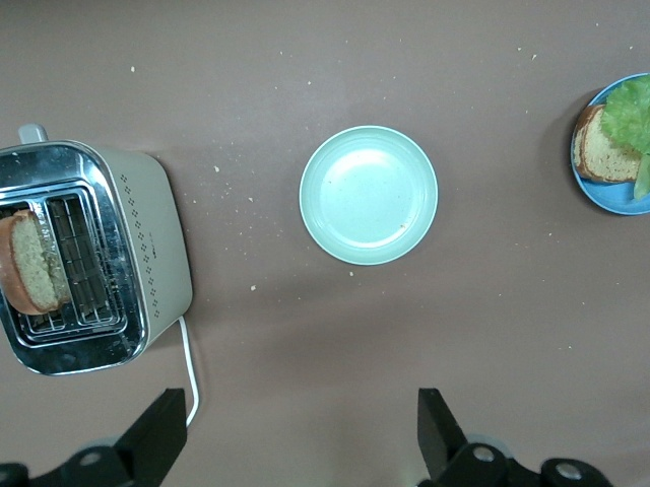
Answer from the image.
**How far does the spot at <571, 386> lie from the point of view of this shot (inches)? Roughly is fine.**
25 in.

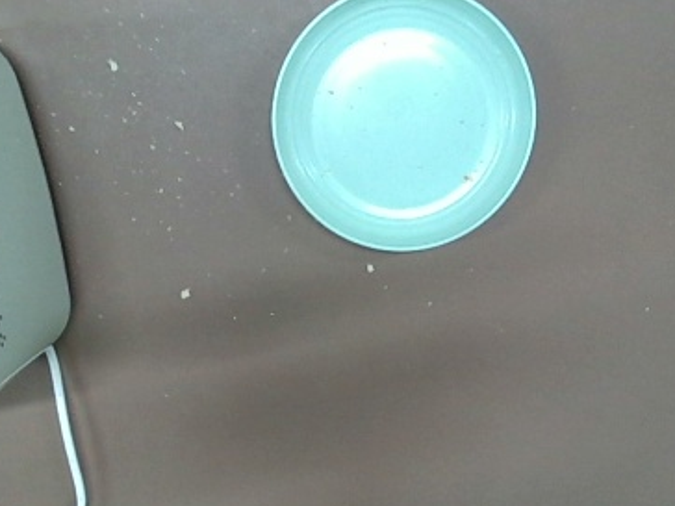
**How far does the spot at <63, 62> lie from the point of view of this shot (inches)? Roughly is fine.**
22 in.

